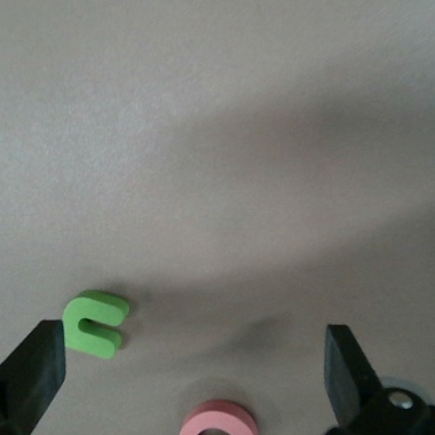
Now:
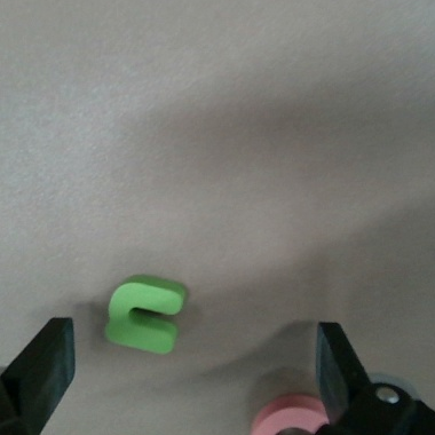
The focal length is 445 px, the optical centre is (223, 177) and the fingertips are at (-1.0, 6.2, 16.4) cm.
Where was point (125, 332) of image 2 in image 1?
[75, 338]
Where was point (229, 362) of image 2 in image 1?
[170, 366]
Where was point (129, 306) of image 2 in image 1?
[79, 317]
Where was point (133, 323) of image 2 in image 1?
[82, 331]
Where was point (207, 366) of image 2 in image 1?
[146, 370]
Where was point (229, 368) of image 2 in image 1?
[168, 371]
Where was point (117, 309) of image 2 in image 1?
[69, 319]
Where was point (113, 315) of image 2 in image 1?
[66, 323]
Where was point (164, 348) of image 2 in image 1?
[107, 353]
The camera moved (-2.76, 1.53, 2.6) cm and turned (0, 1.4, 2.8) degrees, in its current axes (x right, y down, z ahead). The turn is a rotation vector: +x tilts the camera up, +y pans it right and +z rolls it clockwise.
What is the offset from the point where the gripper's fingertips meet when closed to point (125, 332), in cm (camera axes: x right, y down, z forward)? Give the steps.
In image 1: (75, 338)
Lens distortion: small
Corrected for the turn = (75, 338) rotated by (0, -1.4, -2.8) degrees = (71, 347)
Shift in x = 71 - 125 = -54 px
Pixels from centre = 71 - 223 = -152 px
Depth = (focal length * move right - pixels from centre * move ahead) / shift = (445 * (-2.76) - (-152) * 2.6) / (-54) = (-1228.2 - (-395.2)) / (-54) = -833 / (-54) = 15.4 cm
Right of the camera = (x - centre x) * depth / focal length = (125 - 223) * 15.4 / 445 = -3.4 cm
Down from the camera = (y - centre y) * depth / focal length = (332 - 177) * 15.4 / 445 = 5.4 cm
From the fingertips = (right, down, depth) - fingertips = (-3.4, 5.4, 15.4) - (-1.0, 6.2, 16.4) = (-2.4, -0.8, -1.0) cm
Would closing now pinch that exact spot? maybe
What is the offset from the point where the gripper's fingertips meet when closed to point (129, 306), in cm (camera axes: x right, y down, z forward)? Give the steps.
In image 1: (79, 317)
Lens distortion: small
Corrected for the turn = (79, 317) rotated by (0, -1.4, -2.8) degrees = (74, 325)
Shift in x = 74 - 129 = -55 px
Pixels from centre = 74 - 223 = -149 px
Depth = (focal length * move right - pixels from centre * move ahead) / shift = (445 * (-2.76) - (-149) * 2.6) / (-55) = (-1228.2 - (-387.4)) / (-55) = -840.8 / (-55) = 15.3 cm
Right of the camera = (x - centre x) * depth / focal length = (129 - 223) * 15.3 / 445 = -3.2 cm
Down from the camera = (y - centre y) * depth / focal length = (306 - 177) * 15.3 / 445 = 4.4 cm
From the fingertips = (right, down, depth) - fingertips = (-3.2, 4.4, 15.3) - (-1.0, 6.2, 16.4) = (-2.2, -1.8, -1.1) cm
Would closing now pinch that exact spot? no
